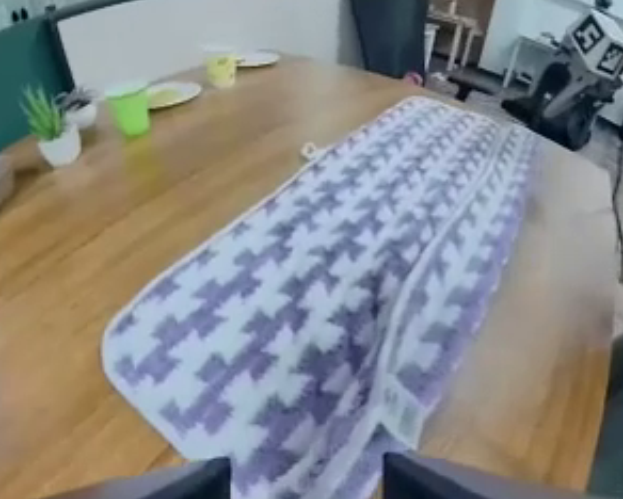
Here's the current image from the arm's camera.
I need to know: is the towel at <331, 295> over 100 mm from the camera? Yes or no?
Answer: Yes.
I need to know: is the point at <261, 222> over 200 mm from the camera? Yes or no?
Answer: Yes.
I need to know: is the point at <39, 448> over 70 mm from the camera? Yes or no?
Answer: Yes.
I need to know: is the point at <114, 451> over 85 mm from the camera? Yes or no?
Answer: Yes.
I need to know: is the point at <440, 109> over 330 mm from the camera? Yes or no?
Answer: Yes.
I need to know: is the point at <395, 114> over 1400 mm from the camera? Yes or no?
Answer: No.
